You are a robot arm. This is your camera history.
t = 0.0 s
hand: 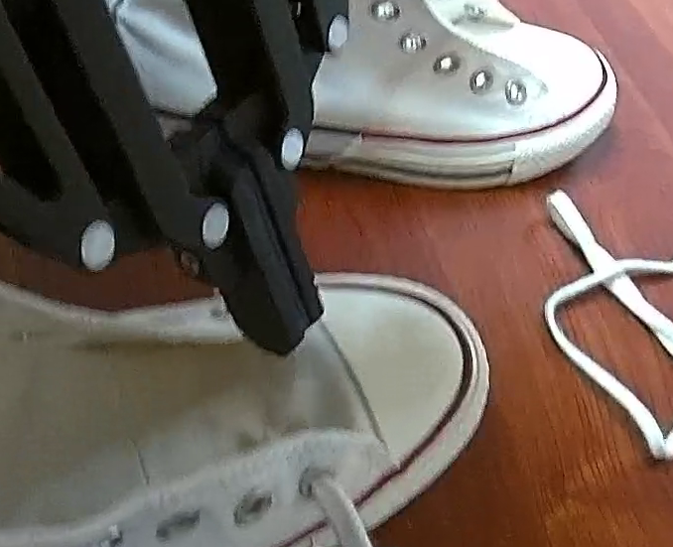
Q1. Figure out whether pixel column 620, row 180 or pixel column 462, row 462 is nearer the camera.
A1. pixel column 462, row 462

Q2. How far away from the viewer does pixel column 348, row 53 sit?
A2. 27.5 cm

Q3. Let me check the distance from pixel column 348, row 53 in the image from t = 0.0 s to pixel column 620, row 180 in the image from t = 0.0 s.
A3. 17.4 cm

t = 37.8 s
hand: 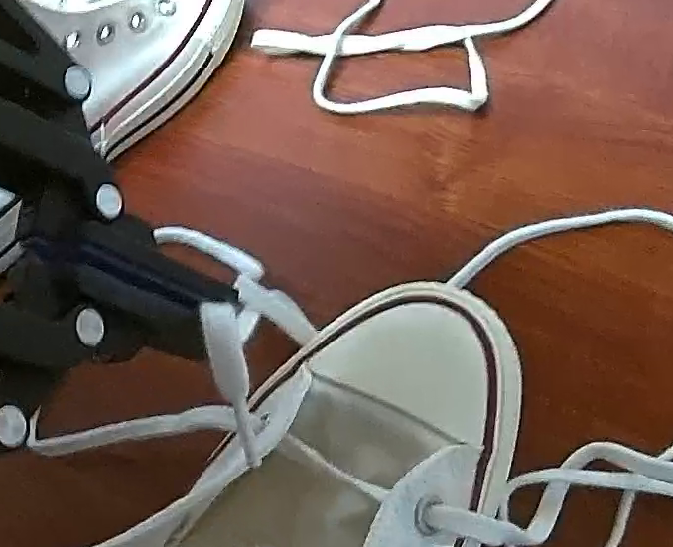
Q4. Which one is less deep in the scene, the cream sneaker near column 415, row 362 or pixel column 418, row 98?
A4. the cream sneaker near column 415, row 362

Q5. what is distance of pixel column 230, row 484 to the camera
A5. 21.1 cm

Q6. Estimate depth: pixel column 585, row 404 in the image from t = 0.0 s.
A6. 28.6 cm

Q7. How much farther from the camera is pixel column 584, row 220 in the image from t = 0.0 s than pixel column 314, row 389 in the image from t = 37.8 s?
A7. 11.7 cm

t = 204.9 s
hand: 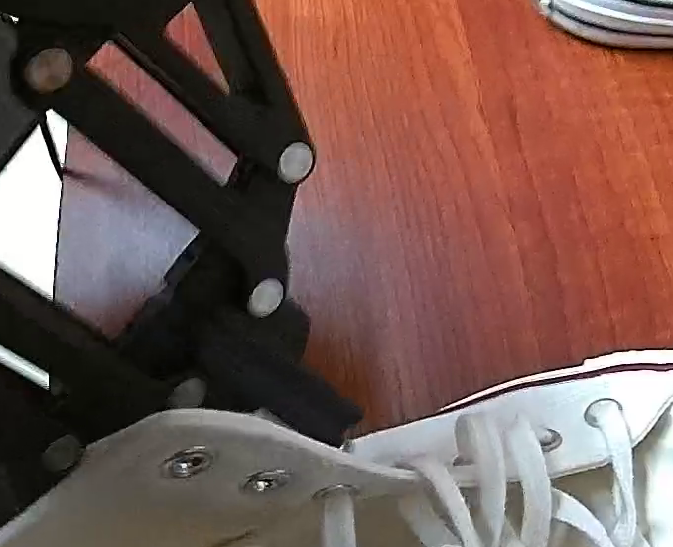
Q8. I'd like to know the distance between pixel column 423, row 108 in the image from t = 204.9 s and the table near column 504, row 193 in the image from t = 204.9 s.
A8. 5.2 cm

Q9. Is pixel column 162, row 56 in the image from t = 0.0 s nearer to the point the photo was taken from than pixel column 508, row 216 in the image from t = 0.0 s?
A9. yes

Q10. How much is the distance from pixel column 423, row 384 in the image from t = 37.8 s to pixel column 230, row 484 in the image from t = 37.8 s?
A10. 6.5 cm

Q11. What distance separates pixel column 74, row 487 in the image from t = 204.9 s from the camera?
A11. 13.3 cm

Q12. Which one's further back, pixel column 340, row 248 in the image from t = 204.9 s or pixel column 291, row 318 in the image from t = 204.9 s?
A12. pixel column 340, row 248 in the image from t = 204.9 s

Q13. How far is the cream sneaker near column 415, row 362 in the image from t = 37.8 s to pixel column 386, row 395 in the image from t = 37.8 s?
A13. 1.4 cm

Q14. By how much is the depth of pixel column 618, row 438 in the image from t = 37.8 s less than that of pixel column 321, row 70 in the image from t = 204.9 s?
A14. 7.2 cm

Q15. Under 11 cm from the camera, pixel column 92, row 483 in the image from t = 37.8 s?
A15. no

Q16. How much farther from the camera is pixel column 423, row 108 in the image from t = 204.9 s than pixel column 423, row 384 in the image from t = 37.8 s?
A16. 8.1 cm

